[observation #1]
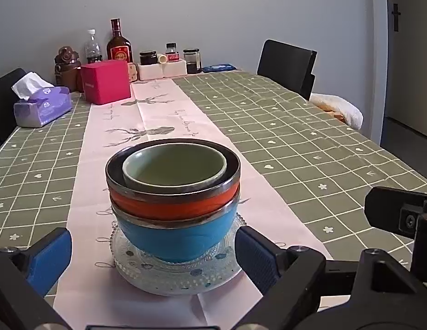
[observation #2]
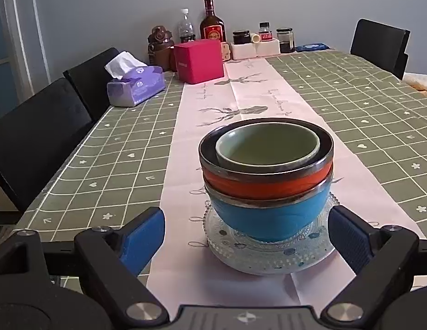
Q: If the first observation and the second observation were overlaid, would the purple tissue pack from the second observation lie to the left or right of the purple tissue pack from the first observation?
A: right
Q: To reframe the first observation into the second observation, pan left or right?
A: left
